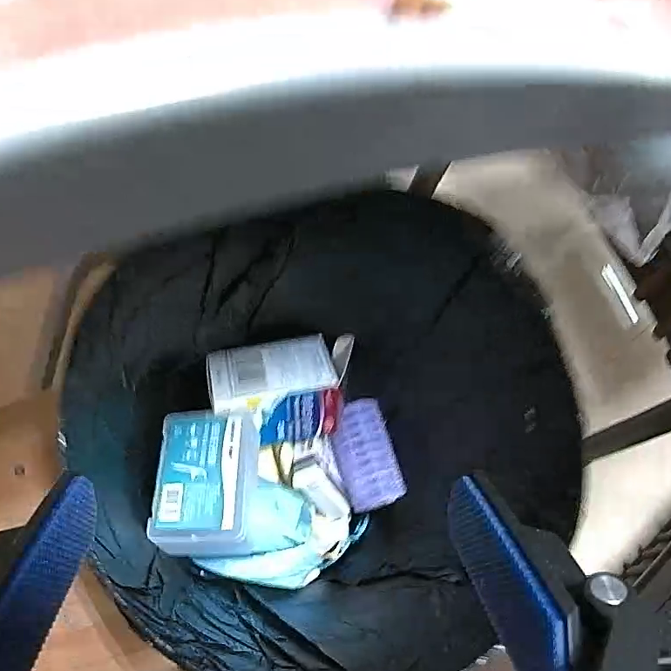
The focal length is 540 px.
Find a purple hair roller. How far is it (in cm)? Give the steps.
Location: (367, 458)
Edge pixels: (347, 401), (380, 508)
Apparent size = √((380 - 347)² + (508 - 401)²) = 112 px
Physical size ≈ 7.9 cm
Depth = focal length · physical size / apparent size = 540 · 7.9 / 112 = 38.1 cm
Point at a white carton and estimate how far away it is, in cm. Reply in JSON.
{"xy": [271, 371], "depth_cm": 33.0}
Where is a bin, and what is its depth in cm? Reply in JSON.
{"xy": [502, 336], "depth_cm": 26.6}
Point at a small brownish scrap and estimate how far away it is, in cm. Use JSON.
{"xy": [419, 1], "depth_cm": 11.0}
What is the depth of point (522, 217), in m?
1.114
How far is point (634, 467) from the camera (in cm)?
92.3
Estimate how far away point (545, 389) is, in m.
0.246
